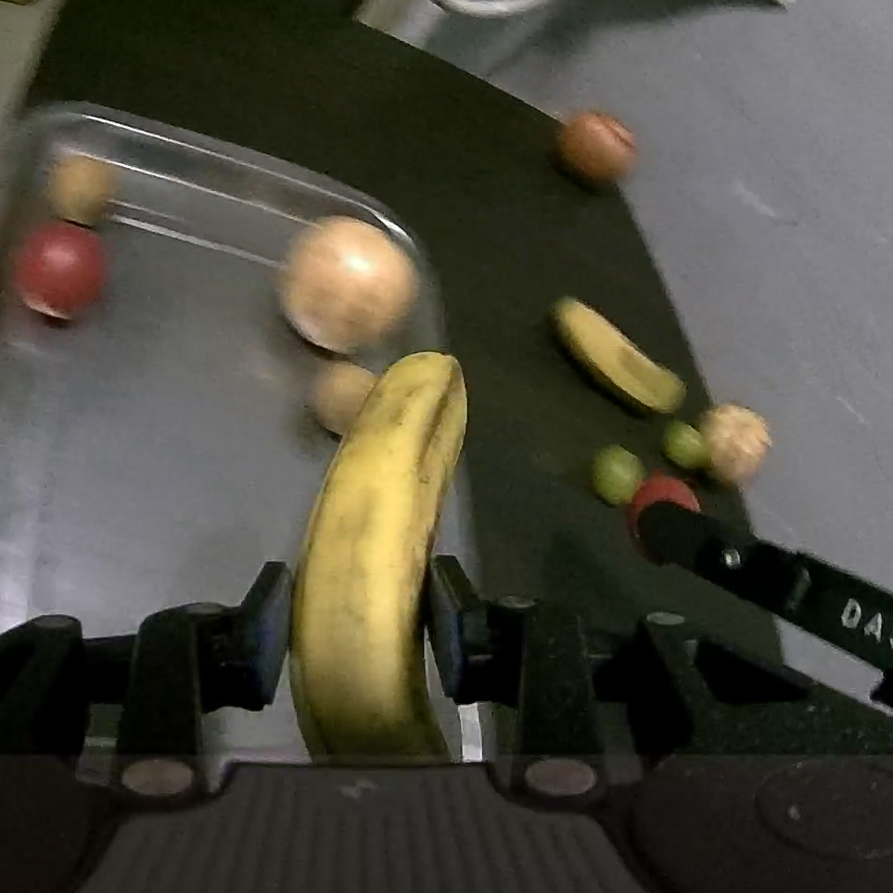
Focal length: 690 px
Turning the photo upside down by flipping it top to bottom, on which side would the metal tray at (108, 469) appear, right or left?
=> left
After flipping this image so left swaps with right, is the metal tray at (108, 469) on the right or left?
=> right
